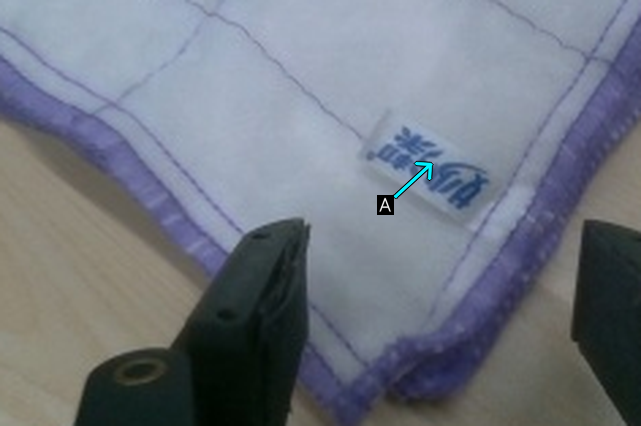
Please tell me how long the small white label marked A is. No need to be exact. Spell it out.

Three centimetres

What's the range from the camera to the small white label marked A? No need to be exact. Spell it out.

Thirteen centimetres

